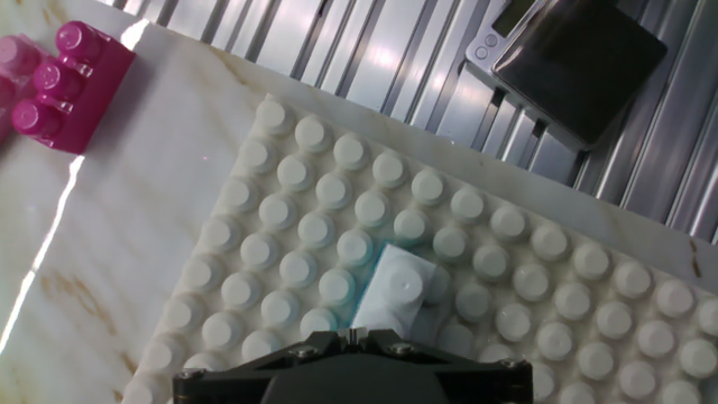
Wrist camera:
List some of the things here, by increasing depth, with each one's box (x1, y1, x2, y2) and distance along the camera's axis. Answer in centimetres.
white toy brick: [351, 245, 436, 338], 27.4 cm
magenta toy brick: [12, 21, 135, 154], 37.3 cm
white studded baseplate: [123, 98, 718, 404], 37.5 cm
magenta toy brick: [0, 35, 50, 140], 38.0 cm
black digital scale: [467, 0, 666, 150], 39.6 cm

